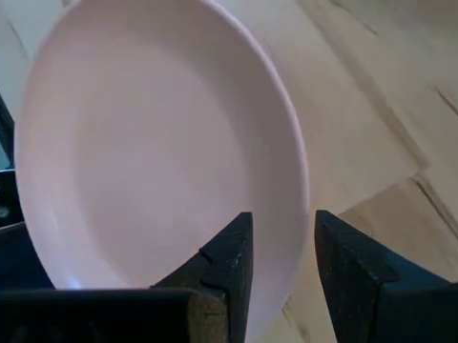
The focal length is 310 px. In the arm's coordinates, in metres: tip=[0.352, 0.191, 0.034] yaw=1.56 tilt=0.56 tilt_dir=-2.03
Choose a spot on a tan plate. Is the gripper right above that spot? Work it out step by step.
Tan plate: at (160, 149)
Where the gripper would land: (320, 202)
Offset right in the picture ≈ -0.093 m
Offset up in the picture ≈ 0.022 m
Picture right, in the arm's axes = (cos(yaw), sin(yaw)) = (cos(1.56), sin(1.56)) = (0.011, 1.000)
Picture up, in the arm's axes = (-sin(yaw), cos(yaw)) = (-1.000, 0.011)
Move = offset right × picture right + offset up × picture up = -0.093 × (0.011, 1.000) + 0.022 × (-1.000, 0.011) = (-0.023, -0.093) m
Target = tip + move = (0.352, 0.191) + (-0.023, -0.093) = (0.329, 0.098) m
Length of the move = √((-0.023)² + (-0.093)²) = 0.096 m
Lined up (within 0.02 m)? 0.096 ≥ 0.02, so no
